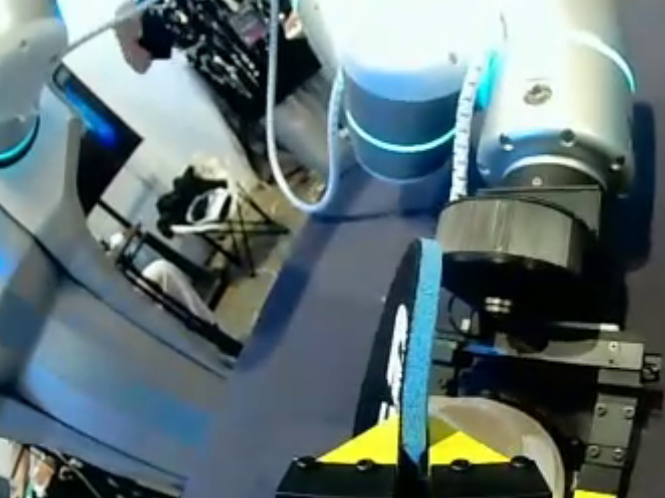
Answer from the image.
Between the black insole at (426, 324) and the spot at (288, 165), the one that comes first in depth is the black insole at (426, 324).
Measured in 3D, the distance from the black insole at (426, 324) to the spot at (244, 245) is 8.5ft.
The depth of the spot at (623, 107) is 0.6ft.
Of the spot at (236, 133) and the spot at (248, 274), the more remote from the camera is the spot at (236, 133).
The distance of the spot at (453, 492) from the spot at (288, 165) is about 9.8ft.
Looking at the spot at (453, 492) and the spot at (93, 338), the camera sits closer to the spot at (453, 492).
